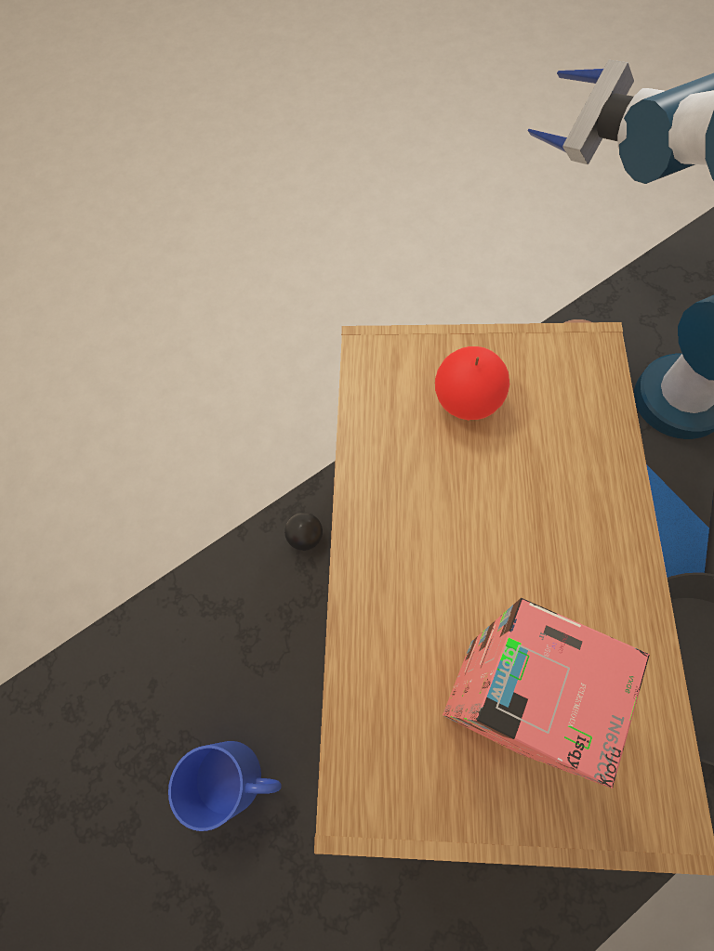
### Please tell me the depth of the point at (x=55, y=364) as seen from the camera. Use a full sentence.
Seen from the camera, the point at (x=55, y=364) lies at a depth of 205.4 cm.

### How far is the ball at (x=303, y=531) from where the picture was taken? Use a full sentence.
Along the camera's viewing axis, the ball at (x=303, y=531) is 81.0 cm out.

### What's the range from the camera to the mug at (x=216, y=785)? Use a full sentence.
Looking through the camera, the mug at (x=216, y=785) is about 73.6 cm away.

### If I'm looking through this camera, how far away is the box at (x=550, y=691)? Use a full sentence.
In camera coordinates, the box at (x=550, y=691) has a depth of 26.6 cm.

